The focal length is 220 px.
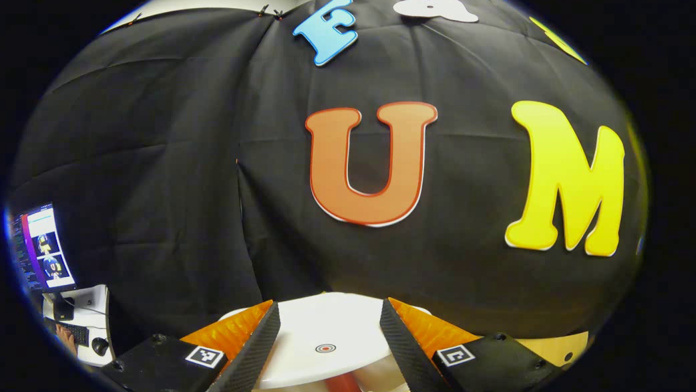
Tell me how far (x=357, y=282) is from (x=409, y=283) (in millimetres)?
130

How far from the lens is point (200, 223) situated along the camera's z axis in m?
0.56

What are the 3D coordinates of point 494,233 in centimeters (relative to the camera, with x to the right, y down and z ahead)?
(26.6, 6.8, 31.5)

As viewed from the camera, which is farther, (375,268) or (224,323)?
(375,268)

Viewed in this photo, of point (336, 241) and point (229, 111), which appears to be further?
point (229, 111)

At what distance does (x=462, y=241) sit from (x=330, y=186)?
30.6 centimetres

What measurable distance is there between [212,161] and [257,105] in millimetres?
243

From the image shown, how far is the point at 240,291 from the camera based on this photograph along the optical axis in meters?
0.64

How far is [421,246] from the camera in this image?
0.39m

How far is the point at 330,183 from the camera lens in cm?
47.5

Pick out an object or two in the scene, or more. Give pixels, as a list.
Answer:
- red pop can (344, 386)

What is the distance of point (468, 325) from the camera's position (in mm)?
373

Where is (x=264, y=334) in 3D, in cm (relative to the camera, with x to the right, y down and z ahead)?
(-4.7, 8.9, 9.2)

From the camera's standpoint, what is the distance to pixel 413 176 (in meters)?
0.39

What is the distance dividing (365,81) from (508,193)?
394 mm

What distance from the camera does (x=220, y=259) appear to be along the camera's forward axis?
603 millimetres

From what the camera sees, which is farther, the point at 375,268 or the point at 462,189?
the point at 375,268

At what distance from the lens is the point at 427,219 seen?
0.38 metres
